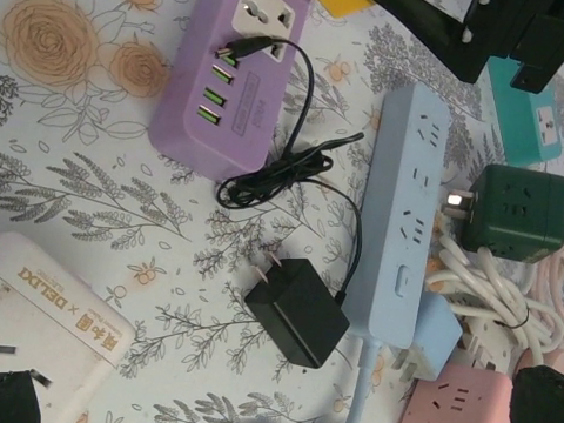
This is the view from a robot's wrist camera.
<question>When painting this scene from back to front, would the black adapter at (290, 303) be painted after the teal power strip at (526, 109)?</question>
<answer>yes</answer>
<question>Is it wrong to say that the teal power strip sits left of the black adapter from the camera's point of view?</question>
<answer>yes</answer>
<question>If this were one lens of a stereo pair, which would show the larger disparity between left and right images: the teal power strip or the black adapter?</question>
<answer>the black adapter</answer>
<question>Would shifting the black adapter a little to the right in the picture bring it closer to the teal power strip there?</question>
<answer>yes</answer>
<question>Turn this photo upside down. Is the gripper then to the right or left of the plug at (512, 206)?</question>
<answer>right</answer>
